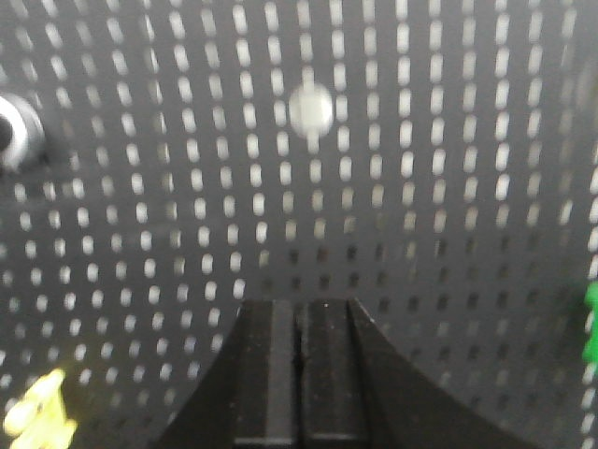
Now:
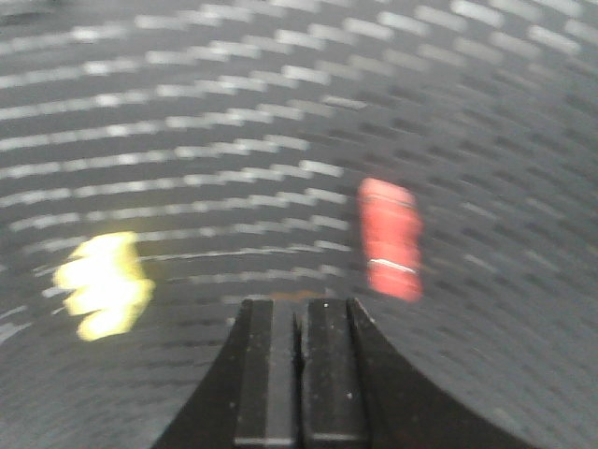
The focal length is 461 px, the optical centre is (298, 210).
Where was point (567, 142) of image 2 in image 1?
[474, 285]
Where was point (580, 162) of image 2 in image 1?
[488, 302]
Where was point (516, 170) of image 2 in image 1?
[433, 310]
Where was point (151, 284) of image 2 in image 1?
[77, 429]
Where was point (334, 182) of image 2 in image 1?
hidden
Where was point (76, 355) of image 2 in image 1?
out of view
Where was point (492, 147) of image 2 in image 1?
[411, 288]
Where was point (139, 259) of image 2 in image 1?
[66, 402]
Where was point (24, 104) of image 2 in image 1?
out of view
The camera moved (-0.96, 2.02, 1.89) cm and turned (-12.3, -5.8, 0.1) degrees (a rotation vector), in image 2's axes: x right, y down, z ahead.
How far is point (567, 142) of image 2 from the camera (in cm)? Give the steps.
Same point in image 1: (474, 285)
Lens distortion: small
With the camera's turn undone = (474, 285) rotated by (12.3, 5.8, -0.1) degrees = (527, 186)
Parallax in y = 186 - 142 = 44 px
Pixels from centre = 186 - 210 = -24 px
Depth = (focal length × move down - pixels from centre × move ahead) / parallax = (461 × 2.02 - (-24) × 1.89) / 44 = (931.22 - (-45.36)) / 44 = 976.58 / 44 = 22.2 cm
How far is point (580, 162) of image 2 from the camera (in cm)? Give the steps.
Same point in image 1: (488, 302)
Lens distortion: small
With the camera's turn undone = (488, 302) rotated by (12.3, 5.8, -0.1) degrees = (541, 203)
Parallax in y = 203 - 162 = 41 px
Pixels from centre = 203 - 210 = -7 px
Depth = (focal length × move down - pixels from centre × move ahead) / parallax = (461 × 2.02 - (-7) × 1.89) / 41 = (931.22 - (-13.23)) / 41 = 944.45 / 41 = 23.0 cm
